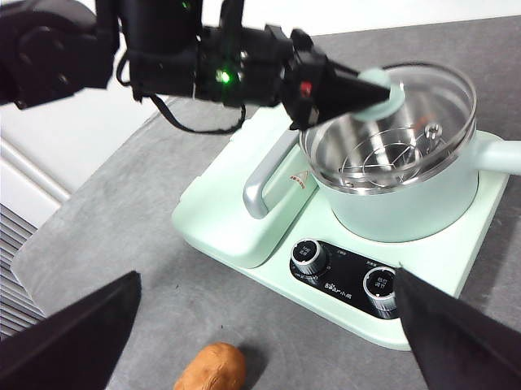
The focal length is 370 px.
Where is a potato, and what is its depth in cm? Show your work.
Position in the image: (212, 367)
Edge pixels: (187, 366), (245, 366)
Size in pixels = 245 - 187 = 58 px
Real size: about 6.0 cm
Distance = focal length * real size / size in pixels = 370 * 6.0 / 58 = 38.3 cm
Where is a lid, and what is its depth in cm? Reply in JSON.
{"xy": [435, 88], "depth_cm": 34.9}
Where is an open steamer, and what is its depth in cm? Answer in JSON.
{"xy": [407, 204], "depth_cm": 31.7}
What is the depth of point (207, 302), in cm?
48.9
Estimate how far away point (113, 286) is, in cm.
10.7
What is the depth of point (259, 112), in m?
0.56
